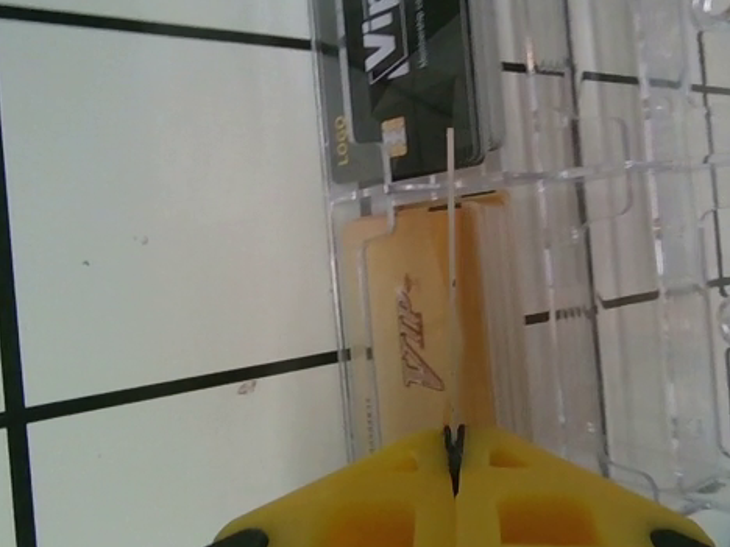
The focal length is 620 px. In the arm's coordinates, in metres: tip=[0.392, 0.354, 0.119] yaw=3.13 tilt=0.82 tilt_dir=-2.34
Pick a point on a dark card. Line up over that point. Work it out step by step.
Dark card: pixel (414, 33)
Going straight down, the gripper lands at: (239, 391)
Offset right in the image ≈ 0.032 m
Offset up in the image ≈ 0.098 m
Image right, in the arm's axes = (cos(yaw), sin(yaw)) = (cos(3.13), sin(3.13)) = (-1.000, 0.012)
Image up, in the arm's axes = (-sin(yaw), cos(yaw)) = (-0.012, -1.000)
Move = offset right * image right + offset up * image up = 0.032 * (-1.000, 0.012) + 0.098 * (-0.012, -1.000) = (-0.033, -0.098) m
Goal = tip + move = (0.392, 0.354) + (-0.033, -0.098) = (0.359, 0.256) m
Length of the move = sqrt((-0.033)^2 + (-0.098)^2) = 0.103 m
Already lined up (within 0.02 m)? 0.103 >= 0.02, so no
